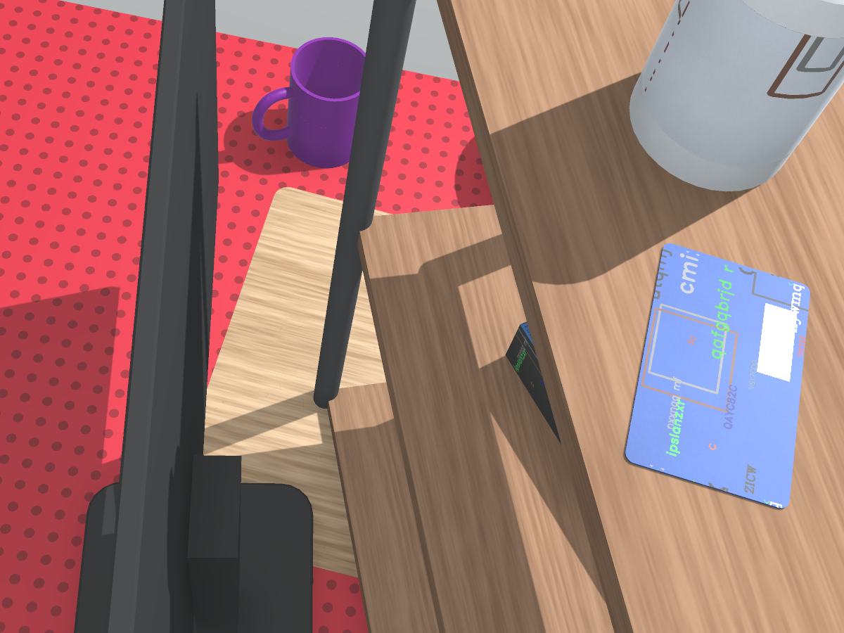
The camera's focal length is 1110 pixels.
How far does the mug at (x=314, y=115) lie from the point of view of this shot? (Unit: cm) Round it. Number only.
96
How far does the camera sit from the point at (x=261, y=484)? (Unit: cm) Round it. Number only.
86
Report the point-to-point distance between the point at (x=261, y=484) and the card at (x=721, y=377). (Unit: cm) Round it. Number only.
56
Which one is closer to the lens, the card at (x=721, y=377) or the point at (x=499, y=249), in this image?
card at (x=721, y=377)
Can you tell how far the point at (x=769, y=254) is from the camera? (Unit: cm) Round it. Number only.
40
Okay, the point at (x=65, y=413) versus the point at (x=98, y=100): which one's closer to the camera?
point at (x=65, y=413)
